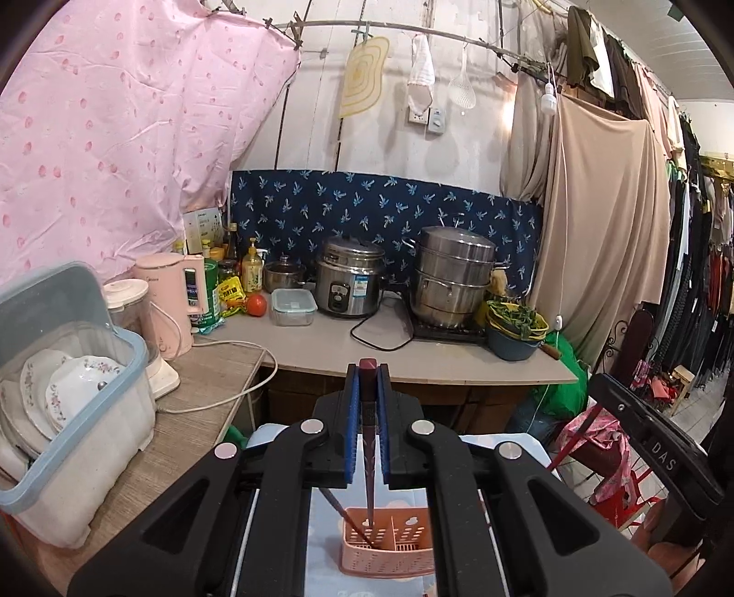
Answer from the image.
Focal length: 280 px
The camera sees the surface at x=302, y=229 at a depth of 46.8 inches.
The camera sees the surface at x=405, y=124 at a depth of 43.9 inches.
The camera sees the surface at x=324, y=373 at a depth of 28.4 inches.
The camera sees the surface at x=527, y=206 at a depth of 44.3 inches.
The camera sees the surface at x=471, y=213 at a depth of 45.7 inches.
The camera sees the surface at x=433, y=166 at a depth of 46.9 inches.
